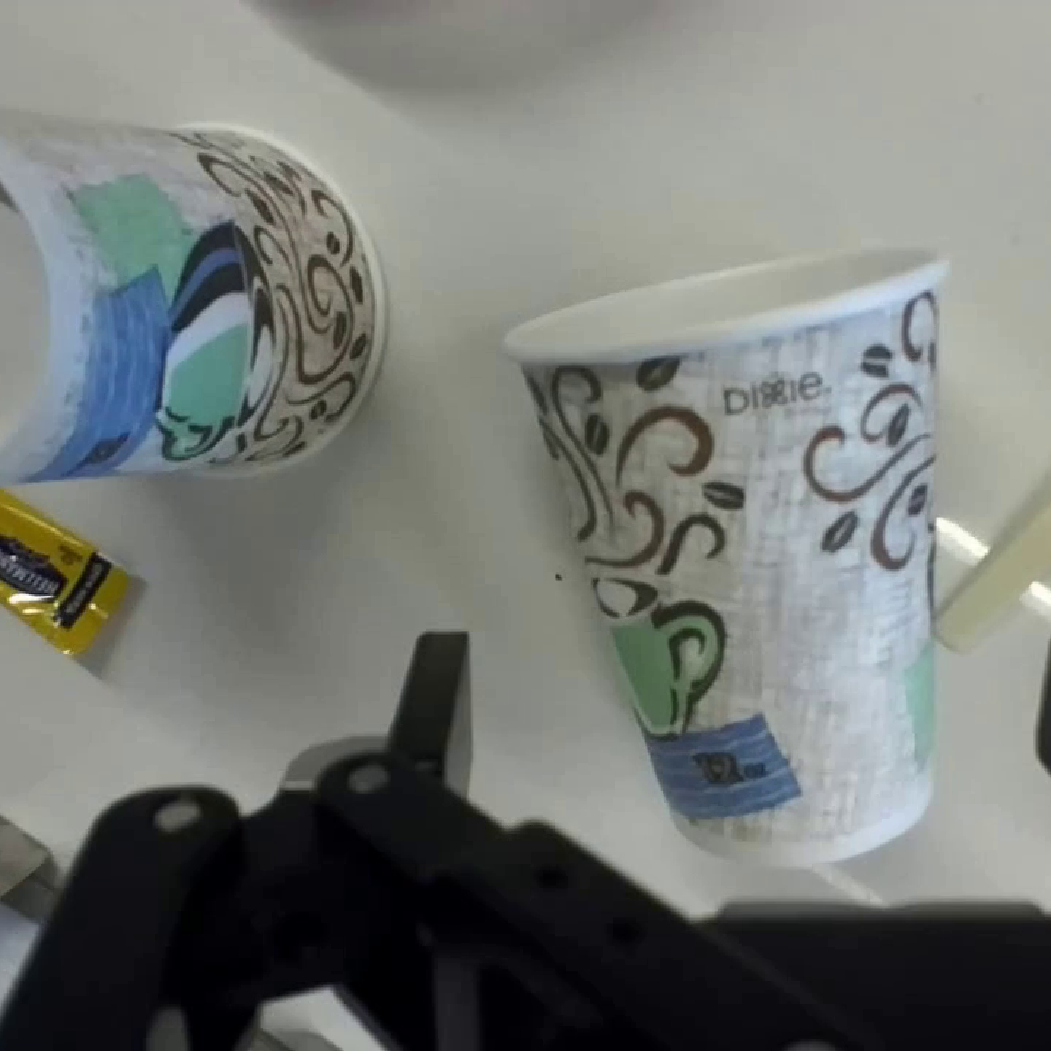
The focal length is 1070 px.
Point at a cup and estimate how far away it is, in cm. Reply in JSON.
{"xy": [733, 389], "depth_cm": 18.1}
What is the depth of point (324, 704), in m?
0.296
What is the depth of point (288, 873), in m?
0.111
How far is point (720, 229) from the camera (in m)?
0.253
